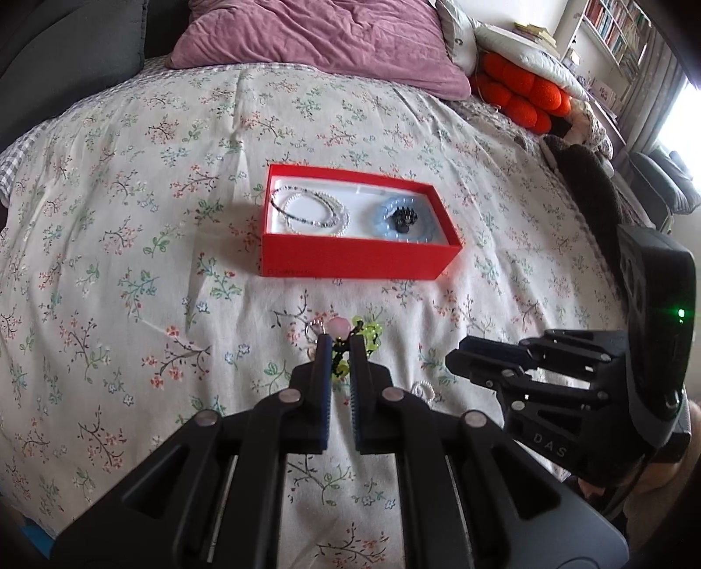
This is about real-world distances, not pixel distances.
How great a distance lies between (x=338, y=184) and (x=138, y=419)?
0.899ft

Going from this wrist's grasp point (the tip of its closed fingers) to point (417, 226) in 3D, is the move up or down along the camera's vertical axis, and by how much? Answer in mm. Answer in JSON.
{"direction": "up", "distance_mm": 85}

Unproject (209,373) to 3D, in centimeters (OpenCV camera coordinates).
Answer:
(-9.6, 7.2, 17.5)

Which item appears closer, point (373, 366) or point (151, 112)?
point (373, 366)

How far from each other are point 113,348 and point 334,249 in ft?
0.675

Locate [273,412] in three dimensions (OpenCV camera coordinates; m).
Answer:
(-0.019, 0.040, 0.070)

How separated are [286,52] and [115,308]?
0.601 metres

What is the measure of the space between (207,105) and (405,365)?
0.433m

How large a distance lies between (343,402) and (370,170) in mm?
278

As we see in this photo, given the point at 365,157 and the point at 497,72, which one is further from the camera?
the point at 497,72

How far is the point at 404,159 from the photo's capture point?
369mm

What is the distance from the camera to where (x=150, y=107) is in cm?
29.2

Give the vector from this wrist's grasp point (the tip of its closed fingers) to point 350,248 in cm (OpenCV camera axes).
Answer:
(0.9, -5.6, 8.2)

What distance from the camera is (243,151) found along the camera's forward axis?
30.0 cm

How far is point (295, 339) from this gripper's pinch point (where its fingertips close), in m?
0.088

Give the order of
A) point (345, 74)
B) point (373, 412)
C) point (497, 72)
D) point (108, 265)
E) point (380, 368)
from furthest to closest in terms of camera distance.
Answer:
point (497, 72) → point (345, 74) → point (108, 265) → point (380, 368) → point (373, 412)

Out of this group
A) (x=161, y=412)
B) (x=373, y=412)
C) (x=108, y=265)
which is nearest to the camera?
(x=373, y=412)

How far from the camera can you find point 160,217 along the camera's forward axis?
0.232 meters

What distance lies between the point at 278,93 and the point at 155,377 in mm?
420

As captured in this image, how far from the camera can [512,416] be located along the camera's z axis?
9.8cm

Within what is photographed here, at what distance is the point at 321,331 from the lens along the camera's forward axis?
0.218 metres

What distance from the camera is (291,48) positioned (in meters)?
0.442

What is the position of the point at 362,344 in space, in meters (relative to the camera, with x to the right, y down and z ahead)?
(0.010, 0.029, 0.112)

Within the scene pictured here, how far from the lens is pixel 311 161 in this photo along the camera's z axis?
0.320 metres

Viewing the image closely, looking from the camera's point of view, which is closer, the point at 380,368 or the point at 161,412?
the point at 380,368

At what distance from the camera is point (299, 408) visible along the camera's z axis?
7.4cm

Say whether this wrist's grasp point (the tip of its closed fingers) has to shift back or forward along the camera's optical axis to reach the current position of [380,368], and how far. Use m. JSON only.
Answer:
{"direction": "back", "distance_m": 0.034}
